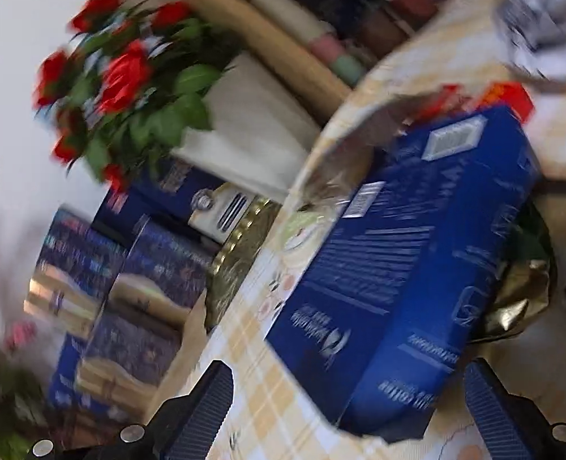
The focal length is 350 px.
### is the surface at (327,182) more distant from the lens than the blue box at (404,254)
Yes

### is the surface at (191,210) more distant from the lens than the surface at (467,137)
Yes

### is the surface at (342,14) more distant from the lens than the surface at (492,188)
Yes

